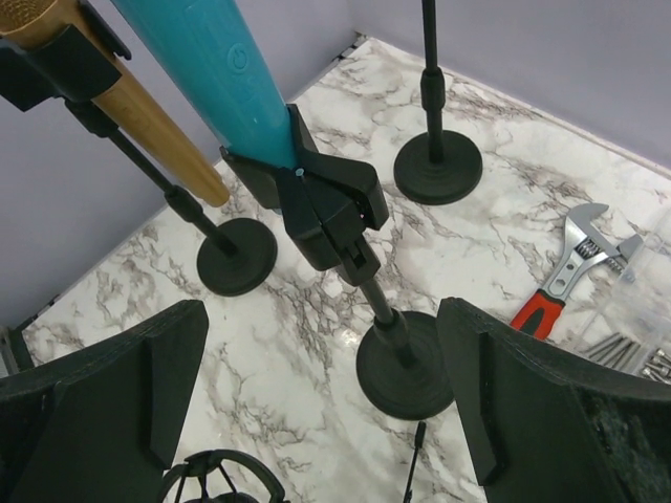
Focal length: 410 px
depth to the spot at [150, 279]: 56.6 centimetres
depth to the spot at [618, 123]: 46.5 centimetres
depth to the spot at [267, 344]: 47.7 centimetres
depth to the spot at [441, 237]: 48.4 centimetres
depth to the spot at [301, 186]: 16.0 centimetres
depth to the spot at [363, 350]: 43.5 centimetres
